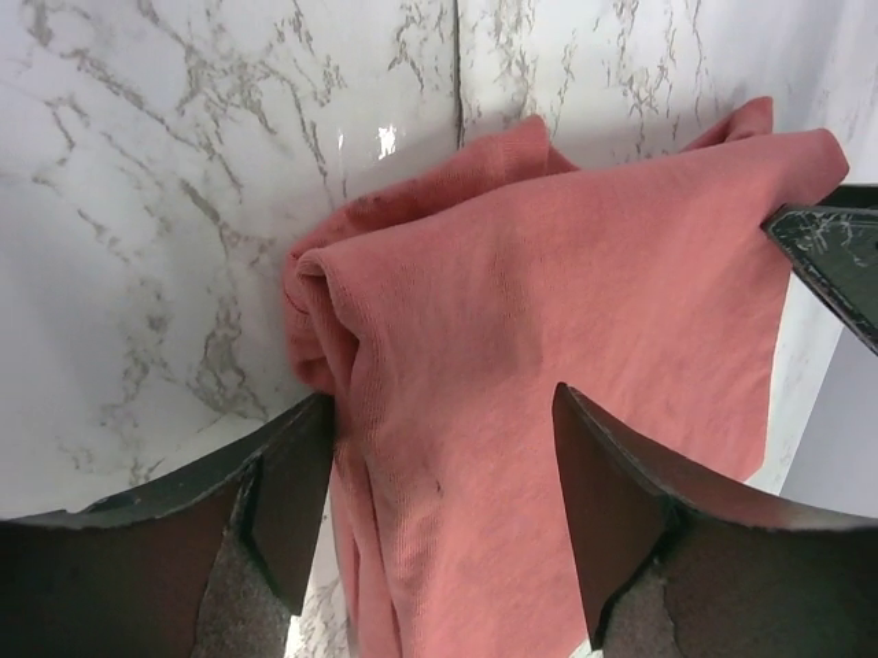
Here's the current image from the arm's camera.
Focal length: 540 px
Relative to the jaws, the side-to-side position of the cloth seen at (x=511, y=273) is 2 centimetres right.
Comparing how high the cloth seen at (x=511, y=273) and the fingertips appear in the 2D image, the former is higher.
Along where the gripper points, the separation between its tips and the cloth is 2 centimetres.
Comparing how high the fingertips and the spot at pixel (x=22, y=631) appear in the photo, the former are higher.
